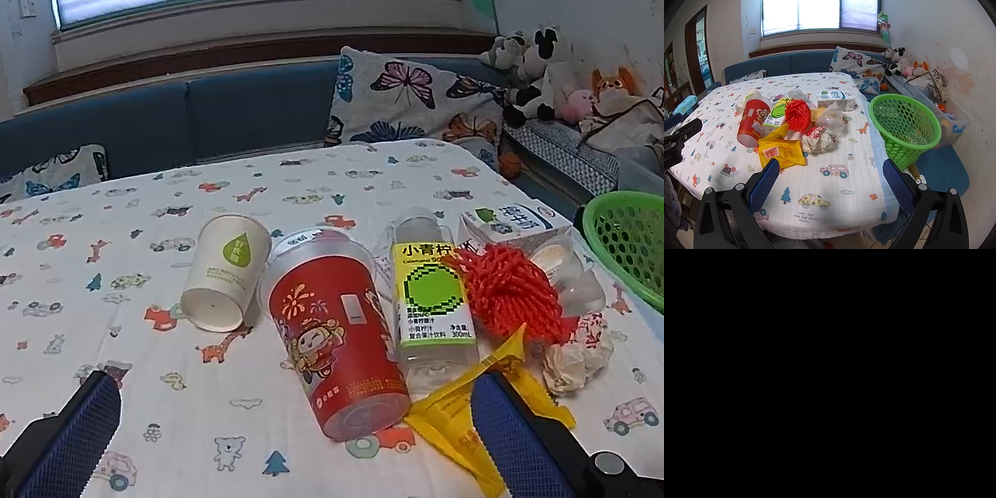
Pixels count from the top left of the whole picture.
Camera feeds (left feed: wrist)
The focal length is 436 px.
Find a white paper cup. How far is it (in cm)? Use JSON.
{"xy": [227, 270], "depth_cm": 33.8}
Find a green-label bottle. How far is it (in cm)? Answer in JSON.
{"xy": [432, 298], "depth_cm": 29.1}
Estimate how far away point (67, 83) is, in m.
1.522
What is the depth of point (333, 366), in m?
0.241
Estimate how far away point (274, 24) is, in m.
1.876
